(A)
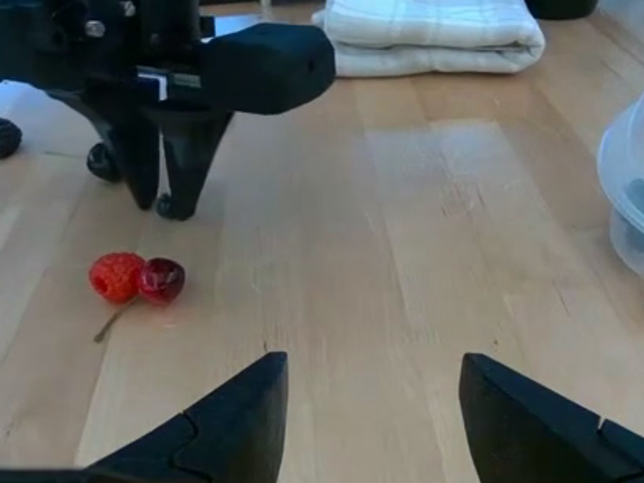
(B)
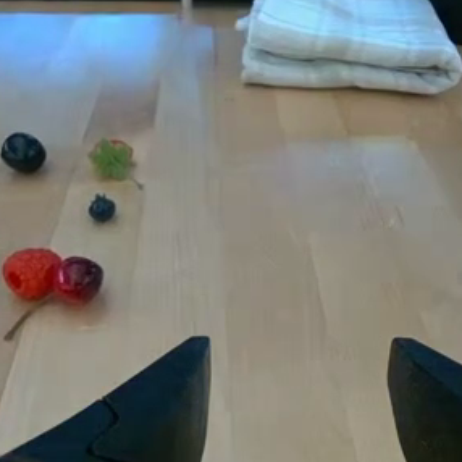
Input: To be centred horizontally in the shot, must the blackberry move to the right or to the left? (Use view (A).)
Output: right
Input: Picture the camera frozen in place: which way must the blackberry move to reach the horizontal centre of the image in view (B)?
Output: right
